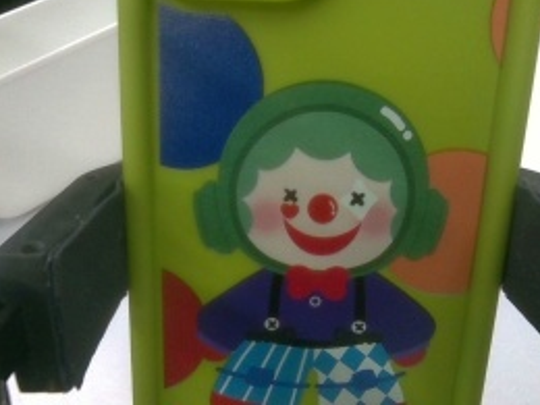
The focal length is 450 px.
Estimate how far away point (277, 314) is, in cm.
8.3
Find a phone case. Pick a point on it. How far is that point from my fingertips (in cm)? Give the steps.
Where the fingertips would meet: pixel (307, 182), depth: about 11.2 cm
Phone case: pixel (329, 57), depth: about 7.2 cm
Ahead = object depth - fingertip depth = 7.2 - 11.2 = -4.0 cm
Right of the fingertips: about 0.0 cm
Down from the fingertips: about -2.2 cm
Distance = sqrt(ahead^2 + right^2 + down^2) = sqrt((-4.0)^2 + 0.0^2 + (-2.2)^2) = 4.6 cm
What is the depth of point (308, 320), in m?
0.083
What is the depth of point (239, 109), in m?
0.073
